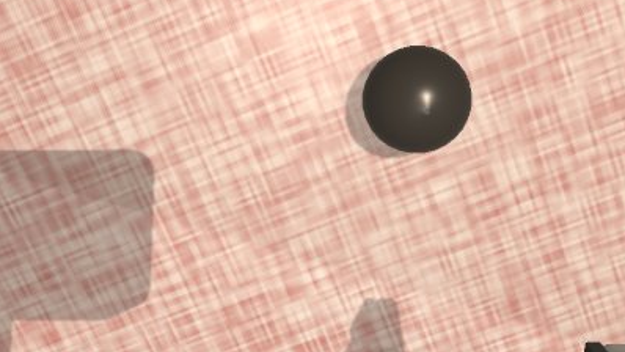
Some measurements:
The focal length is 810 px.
Looking through the camera, the ball at 416,99 is about 7.2 inches away.
In this image, the depth of the spot at pixel 495,297 is roughly 8.9 inches.
The spot at pixel 281,299 sits 8.8 inches from the camera.
